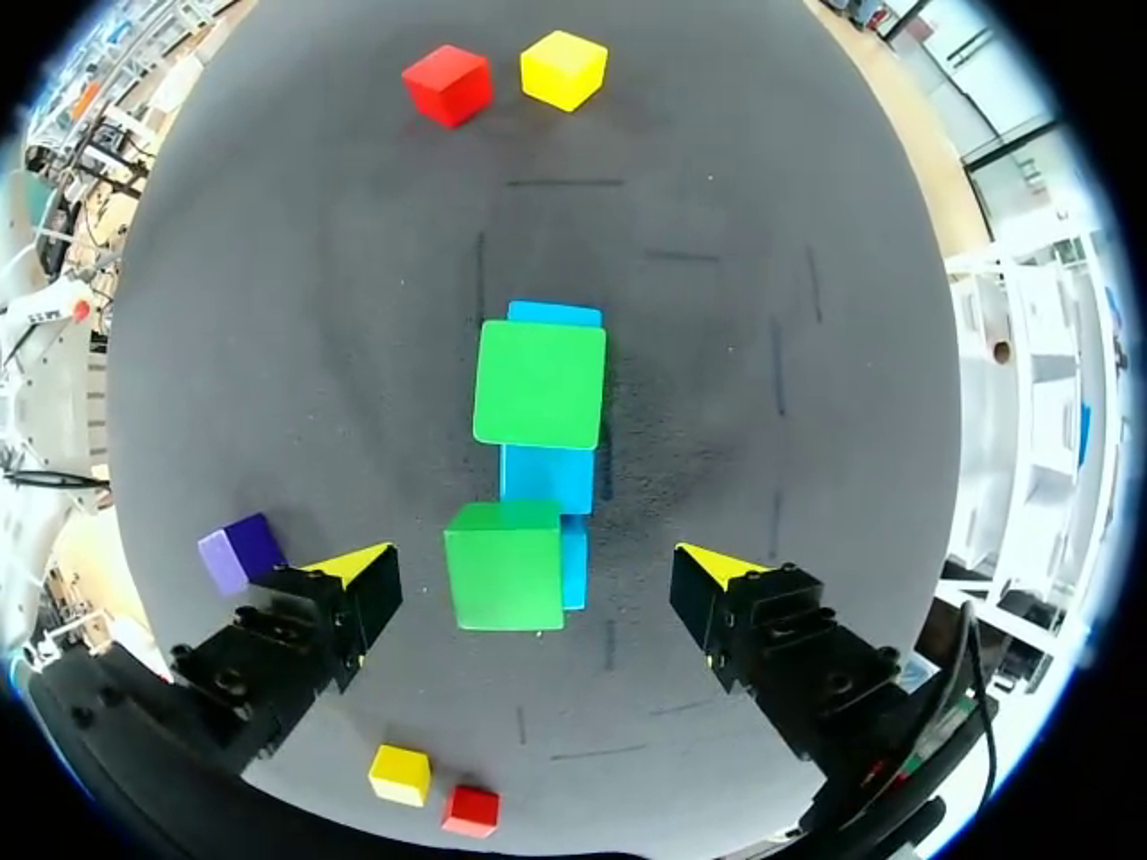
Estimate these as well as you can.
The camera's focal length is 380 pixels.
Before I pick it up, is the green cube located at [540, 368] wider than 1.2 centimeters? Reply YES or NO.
YES
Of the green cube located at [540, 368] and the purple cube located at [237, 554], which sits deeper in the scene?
The purple cube
